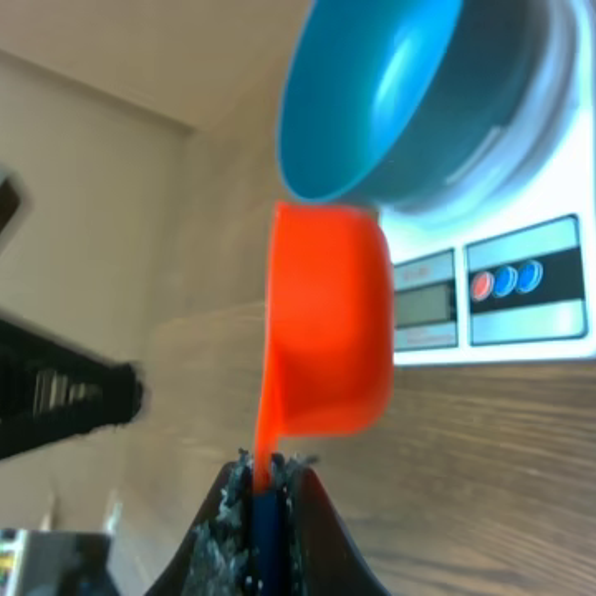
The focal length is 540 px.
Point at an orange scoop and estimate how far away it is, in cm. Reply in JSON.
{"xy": [330, 320], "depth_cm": 9.5}
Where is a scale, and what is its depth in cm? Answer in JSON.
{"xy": [504, 259], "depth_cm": 26.8}
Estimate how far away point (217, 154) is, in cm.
83.2
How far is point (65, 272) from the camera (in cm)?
92.0
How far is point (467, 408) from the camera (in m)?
0.294
